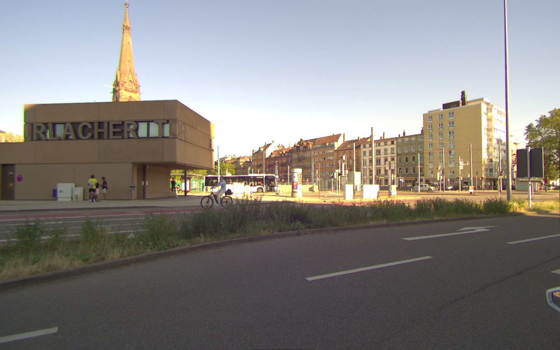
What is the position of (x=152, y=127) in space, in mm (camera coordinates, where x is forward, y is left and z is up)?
(22651, 10214, 3749)

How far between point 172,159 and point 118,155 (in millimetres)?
4395

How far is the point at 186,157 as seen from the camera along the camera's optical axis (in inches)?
956

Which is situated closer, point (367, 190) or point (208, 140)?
point (367, 190)

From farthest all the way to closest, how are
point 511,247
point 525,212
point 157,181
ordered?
point 157,181
point 525,212
point 511,247

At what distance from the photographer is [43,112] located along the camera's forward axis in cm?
2321

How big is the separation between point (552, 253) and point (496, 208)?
25.3 feet

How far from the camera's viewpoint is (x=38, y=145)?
23155 millimetres

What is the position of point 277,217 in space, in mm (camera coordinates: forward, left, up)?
(8901, 140, -1205)

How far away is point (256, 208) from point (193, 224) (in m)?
2.17

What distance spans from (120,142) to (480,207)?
79.2 feet

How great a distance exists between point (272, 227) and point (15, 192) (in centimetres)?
2614

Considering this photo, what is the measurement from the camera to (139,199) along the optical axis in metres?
21.6

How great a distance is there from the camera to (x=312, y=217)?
28.7 ft

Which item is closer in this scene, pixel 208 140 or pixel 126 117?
pixel 126 117

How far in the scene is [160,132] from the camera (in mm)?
22463

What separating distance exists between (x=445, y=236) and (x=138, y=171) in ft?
74.6

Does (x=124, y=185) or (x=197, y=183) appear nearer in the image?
(x=124, y=185)

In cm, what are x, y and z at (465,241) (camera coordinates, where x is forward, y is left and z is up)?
(708, -452, -153)

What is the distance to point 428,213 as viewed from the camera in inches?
460

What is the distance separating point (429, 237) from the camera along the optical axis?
7476mm

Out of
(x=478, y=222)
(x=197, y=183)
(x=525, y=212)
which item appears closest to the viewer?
(x=478, y=222)

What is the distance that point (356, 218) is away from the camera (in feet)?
32.5
